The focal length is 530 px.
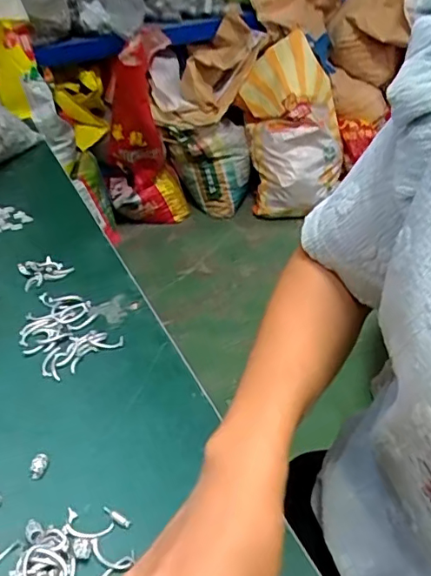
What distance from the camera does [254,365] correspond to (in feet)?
1.150

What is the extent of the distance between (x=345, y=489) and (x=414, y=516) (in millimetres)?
131

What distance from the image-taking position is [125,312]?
1.586 ft

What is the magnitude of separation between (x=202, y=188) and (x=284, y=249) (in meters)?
0.405

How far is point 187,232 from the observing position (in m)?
1.900

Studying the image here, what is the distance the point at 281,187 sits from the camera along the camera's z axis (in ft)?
6.152

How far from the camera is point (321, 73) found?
180.9cm

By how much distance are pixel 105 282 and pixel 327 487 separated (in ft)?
0.902

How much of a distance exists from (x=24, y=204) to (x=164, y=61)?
4.703ft

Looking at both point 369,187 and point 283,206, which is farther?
point 283,206

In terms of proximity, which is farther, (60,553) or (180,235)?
(180,235)

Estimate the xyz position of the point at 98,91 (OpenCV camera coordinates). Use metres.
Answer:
(-0.425, -0.712, 1.947)

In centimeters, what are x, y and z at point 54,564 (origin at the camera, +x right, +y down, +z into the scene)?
(-9.5, 16.2, 30.9)

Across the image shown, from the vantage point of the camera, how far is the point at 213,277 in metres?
1.719

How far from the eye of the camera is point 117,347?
448 mm

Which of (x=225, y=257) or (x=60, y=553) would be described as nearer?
(x=60, y=553)

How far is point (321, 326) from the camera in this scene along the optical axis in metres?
0.366

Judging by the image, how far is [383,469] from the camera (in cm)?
32.7

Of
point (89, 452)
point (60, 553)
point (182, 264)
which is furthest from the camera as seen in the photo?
point (182, 264)

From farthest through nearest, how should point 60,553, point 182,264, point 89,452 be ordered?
point 182,264
point 89,452
point 60,553

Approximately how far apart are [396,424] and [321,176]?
1.714m

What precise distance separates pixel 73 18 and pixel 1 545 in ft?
5.801

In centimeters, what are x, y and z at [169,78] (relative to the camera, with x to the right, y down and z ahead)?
(-17.1, -77.0, 196.9)
